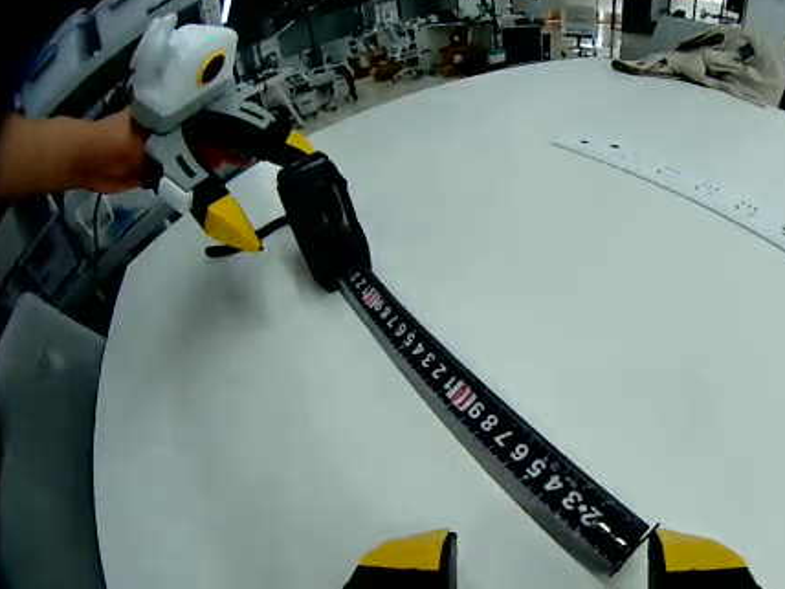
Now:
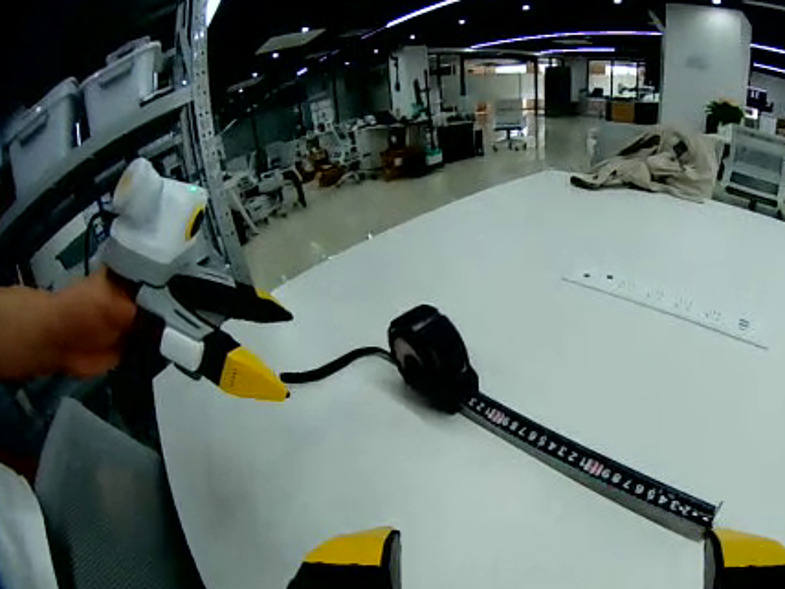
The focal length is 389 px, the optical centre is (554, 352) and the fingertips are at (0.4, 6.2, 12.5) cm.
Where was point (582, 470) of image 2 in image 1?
[443, 396]
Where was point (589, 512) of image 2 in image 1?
[447, 454]
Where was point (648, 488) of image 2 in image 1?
[534, 456]
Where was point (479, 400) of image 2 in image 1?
[362, 276]
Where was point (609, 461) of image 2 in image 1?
[486, 391]
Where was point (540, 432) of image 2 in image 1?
[410, 326]
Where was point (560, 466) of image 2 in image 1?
[417, 383]
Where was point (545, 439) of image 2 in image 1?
[413, 338]
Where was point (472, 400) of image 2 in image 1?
[355, 275]
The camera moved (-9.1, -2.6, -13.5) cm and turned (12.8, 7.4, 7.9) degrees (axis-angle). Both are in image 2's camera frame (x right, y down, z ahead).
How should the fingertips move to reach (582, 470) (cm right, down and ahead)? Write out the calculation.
Same point in image 1: (443, 396)
Lens distortion: small
With the camera's turn undone = (443, 396) rotated by (-12.8, -7.4, -7.9) degrees = (392, 513)
Disparity in x = 392 − 582 = -190 px
Pixels from centre = 392 − 554 = -162 px
Depth = (focal length × move right − pixels from centre × move ahead) ÷ disparity = (389 × (-9.1) − (-162) × (-13.5)) ÷ (-190) = (-3539.9 − 2187) ÷ (-190) = -5726.9 ÷ (-190) = 30.1 cm
Right of the camera ≈ 2.2 cm
Down from the camera ≈ 9.5 cm
Offset = (right, down, depth) − fingertips = (2.2, 9.5, 30.1) − (0.4, 6.2, 12.5) = (1.8, 3.3, 17.6) cm
Is that point where the fingertips would close? no
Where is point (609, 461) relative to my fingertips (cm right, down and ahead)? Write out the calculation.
Same point in image 1: (486, 391)
Lens distortion: small
With the camera's turn undone = (486, 391) rotated by (-12.8, -7.4, -7.9) degrees = (440, 499)
Disparity in x = 440 − 609 = -169 px
Pixels from centre = 440 − 554 = -114 px
Depth = (focal length × move right − pixels from centre × move ahead) ÷ disparity = (389 × (-9.1) − (-114) × (-13.5)) ÷ (-169) = (-3539.9 − 1539) ÷ (-169) = -5078.9 ÷ (-169) = 30.1 cm
Right of the camera ≈ 4.4 cm
Down from the camera ≈ 8.7 cm
Offset = (right, down, depth) − fingertips = (4.4, 8.7, 30.1) − (0.4, 6.2, 12.5) = (4.0, 2.5, 17.6) cm
Is that point where the fingertips would close? no
